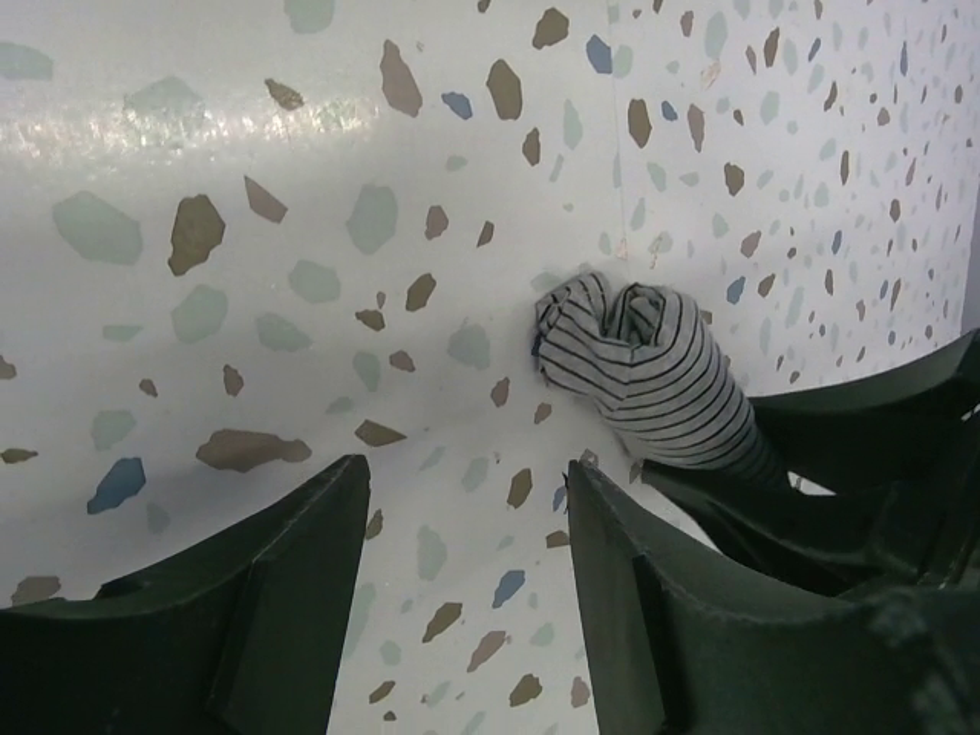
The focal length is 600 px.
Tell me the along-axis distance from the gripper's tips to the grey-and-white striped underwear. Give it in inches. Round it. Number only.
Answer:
2
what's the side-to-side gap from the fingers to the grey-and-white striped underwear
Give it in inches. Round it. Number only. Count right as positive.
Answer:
2
